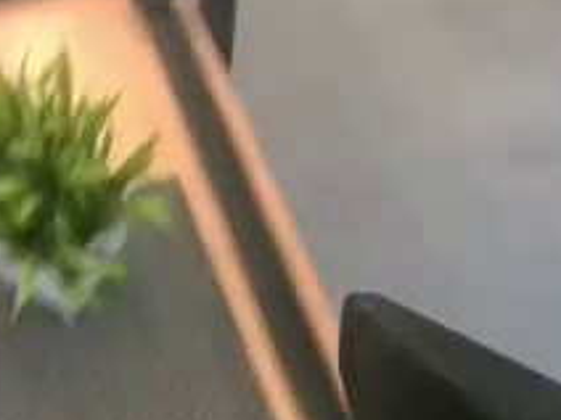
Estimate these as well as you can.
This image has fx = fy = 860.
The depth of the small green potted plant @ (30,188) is 0.403 meters.
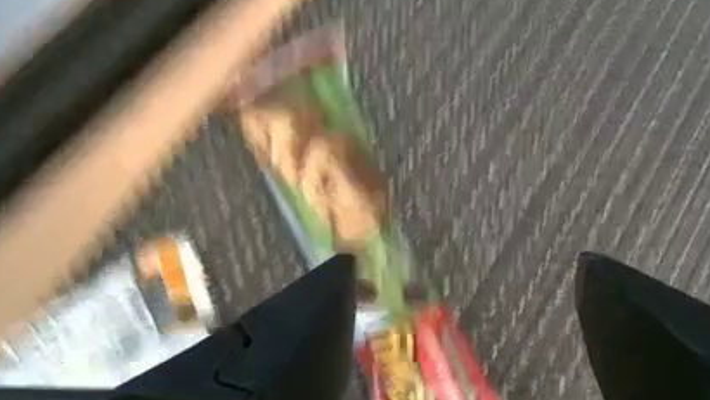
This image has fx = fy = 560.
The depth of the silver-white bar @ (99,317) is 0.153 meters.
